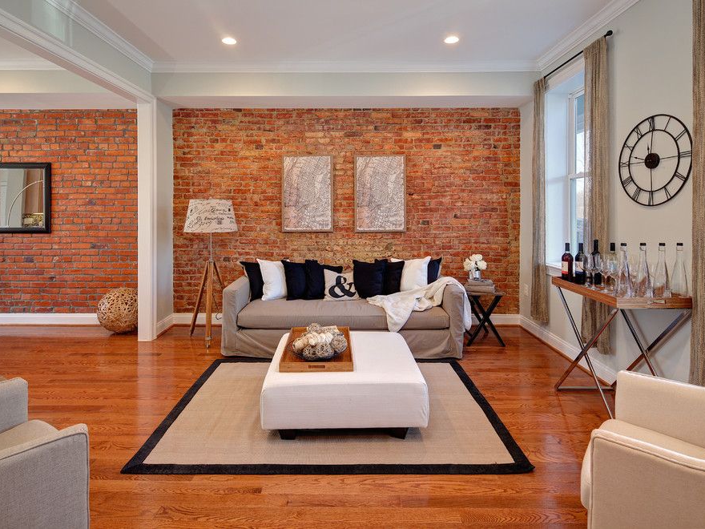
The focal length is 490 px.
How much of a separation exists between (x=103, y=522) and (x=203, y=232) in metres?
3.38

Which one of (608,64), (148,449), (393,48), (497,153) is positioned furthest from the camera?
(497,153)

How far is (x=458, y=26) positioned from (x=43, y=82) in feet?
13.6

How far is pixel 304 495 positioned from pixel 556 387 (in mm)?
2271

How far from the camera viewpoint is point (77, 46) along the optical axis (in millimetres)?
3761

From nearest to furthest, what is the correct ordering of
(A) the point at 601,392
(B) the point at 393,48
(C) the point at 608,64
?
(A) the point at 601,392, (C) the point at 608,64, (B) the point at 393,48

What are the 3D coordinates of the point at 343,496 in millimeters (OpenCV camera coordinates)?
(-43, 1075, 2273)

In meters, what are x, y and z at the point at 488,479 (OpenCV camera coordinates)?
(0.67, 1.06, 2.43)

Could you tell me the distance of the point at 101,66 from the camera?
4.12m

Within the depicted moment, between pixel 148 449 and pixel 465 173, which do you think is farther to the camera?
pixel 465 173

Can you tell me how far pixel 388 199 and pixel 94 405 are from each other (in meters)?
3.69

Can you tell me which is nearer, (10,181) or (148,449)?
(148,449)

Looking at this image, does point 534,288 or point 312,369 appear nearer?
point 312,369

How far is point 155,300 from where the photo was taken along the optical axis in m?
5.26

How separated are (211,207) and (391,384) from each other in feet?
10.2

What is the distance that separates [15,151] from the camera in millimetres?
5789

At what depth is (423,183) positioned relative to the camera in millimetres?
5779

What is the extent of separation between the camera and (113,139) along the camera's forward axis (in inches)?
229

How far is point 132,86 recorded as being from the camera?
15.4ft

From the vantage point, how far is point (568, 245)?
3.79m

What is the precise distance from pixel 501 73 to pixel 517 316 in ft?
9.06

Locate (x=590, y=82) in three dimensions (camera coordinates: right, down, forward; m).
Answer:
(1.94, -1.48, 4.03)

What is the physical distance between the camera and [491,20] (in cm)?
404
